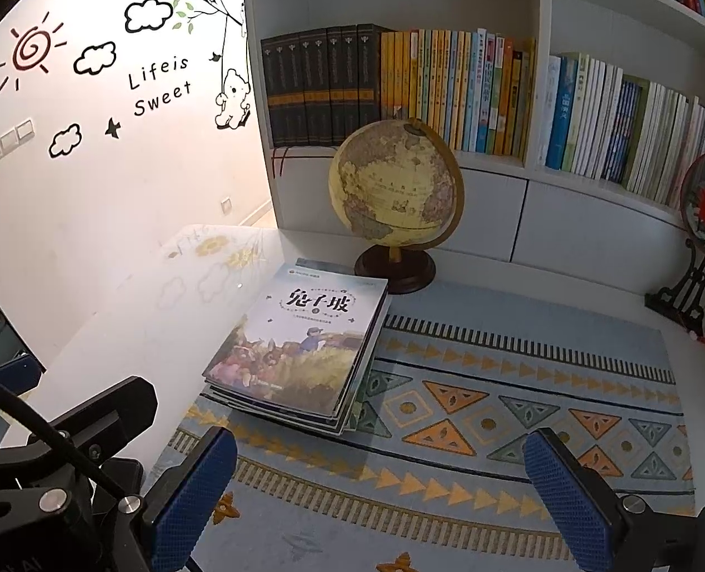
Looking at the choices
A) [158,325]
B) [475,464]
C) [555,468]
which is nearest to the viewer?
[555,468]

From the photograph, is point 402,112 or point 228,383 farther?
point 402,112

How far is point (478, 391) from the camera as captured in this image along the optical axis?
39.2cm

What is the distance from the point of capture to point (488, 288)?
1.790 ft

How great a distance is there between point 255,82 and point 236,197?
5.744 ft

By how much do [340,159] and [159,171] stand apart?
60.63 inches

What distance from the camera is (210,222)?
199.4 centimetres

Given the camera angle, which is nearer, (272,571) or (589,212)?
(272,571)

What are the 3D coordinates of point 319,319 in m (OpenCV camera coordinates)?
(-0.042, 0.043, 0.432)

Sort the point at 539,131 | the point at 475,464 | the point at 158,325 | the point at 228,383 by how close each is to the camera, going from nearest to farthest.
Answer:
the point at 475,464 < the point at 228,383 < the point at 539,131 < the point at 158,325

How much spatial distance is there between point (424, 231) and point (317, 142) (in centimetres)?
30.6

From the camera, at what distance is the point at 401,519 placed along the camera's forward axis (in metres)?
0.280

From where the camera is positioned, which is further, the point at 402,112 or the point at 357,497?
the point at 402,112

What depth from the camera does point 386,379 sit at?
42.2 cm

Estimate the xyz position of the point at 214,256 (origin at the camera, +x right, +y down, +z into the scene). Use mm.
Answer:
(-300, -70, 700)

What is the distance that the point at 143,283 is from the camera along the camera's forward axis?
655mm

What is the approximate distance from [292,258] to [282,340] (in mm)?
280

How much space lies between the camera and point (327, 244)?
68.6 centimetres

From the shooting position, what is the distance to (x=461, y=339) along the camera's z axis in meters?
0.463

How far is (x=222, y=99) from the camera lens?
180.3cm

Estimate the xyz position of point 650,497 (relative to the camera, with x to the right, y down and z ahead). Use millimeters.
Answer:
(358, 242, 230)

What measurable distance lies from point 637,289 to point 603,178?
234mm

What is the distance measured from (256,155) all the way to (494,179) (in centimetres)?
212.8
